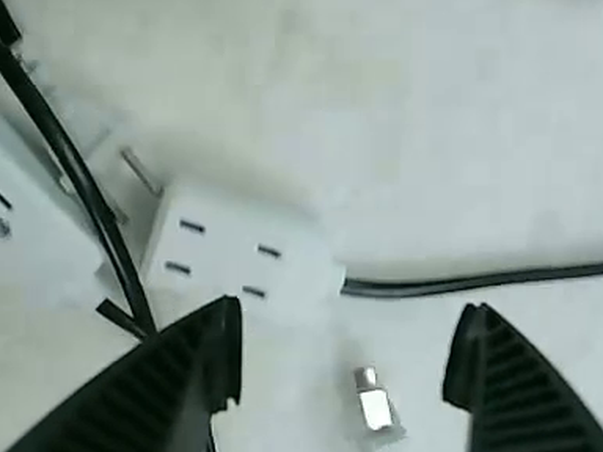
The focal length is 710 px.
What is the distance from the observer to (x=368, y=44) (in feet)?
0.642

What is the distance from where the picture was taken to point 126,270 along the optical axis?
19.3cm

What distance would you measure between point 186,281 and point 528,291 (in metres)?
0.106

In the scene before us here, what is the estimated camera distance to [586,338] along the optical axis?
0.228 metres

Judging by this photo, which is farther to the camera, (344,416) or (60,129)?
(344,416)

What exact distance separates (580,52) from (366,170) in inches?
2.68

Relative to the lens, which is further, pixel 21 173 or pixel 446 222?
pixel 446 222

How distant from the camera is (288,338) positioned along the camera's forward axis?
8.55 inches

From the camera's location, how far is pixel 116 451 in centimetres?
9.2

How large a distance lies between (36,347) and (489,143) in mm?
146

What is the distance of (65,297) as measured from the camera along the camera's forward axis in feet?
0.619

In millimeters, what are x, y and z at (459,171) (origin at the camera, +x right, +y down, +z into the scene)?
(46, -16, 208)

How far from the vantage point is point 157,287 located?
208 millimetres

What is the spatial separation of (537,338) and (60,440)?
0.171 meters

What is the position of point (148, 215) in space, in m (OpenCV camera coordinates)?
(-0.044, -0.003, 0.202)

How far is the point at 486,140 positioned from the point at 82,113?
11.4 cm

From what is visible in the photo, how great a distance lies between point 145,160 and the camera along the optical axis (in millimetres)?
198

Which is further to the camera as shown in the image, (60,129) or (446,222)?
(446,222)

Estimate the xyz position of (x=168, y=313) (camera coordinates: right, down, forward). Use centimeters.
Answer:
(-4.0, 2.6, 21.1)

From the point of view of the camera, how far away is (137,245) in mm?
204

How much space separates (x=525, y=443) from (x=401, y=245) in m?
0.122
